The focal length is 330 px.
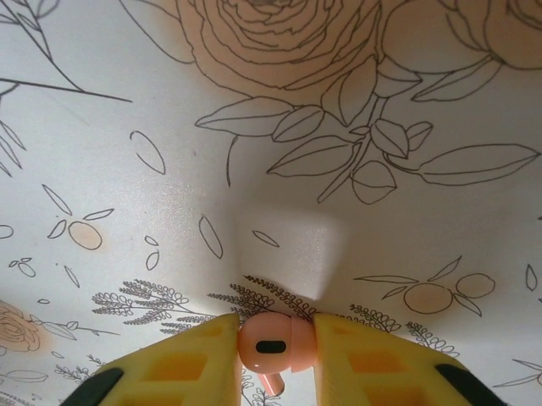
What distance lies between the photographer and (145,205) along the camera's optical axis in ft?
0.259

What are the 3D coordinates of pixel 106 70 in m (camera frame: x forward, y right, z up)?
(0.063, -0.032, 0.026)

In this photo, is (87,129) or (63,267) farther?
(63,267)

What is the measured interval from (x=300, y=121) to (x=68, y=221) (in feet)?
0.215

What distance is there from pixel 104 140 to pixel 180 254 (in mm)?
33

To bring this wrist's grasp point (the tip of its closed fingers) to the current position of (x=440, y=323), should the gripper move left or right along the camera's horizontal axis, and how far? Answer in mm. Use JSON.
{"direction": "right", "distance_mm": 43}

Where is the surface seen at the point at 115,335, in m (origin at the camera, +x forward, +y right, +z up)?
(0.109, -0.053, -0.044)

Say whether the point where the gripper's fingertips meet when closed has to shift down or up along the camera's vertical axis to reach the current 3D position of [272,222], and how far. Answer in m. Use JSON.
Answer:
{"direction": "up", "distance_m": 0.031}

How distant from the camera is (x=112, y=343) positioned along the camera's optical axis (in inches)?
4.41

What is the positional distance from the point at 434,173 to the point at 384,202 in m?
0.011

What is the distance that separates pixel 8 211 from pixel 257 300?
70mm

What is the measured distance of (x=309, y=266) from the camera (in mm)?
82

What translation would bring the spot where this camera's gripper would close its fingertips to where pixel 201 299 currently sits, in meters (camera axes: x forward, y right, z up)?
(0.000, -0.022, 0.008)

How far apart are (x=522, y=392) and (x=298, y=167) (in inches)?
3.78

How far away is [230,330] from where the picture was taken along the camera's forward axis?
0.081 meters

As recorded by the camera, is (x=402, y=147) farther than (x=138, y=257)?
No

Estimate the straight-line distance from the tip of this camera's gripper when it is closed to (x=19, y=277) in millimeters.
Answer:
80

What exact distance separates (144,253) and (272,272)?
0.034 metres

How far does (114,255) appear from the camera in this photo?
0.089 meters

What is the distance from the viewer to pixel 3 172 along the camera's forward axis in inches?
3.14

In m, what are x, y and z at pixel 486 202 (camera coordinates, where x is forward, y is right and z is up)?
(0.066, 0.043, 0.000)

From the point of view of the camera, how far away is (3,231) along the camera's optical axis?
9.1cm

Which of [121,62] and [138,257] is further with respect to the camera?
[138,257]

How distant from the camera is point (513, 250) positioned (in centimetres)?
7.1

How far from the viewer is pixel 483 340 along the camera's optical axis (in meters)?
0.087
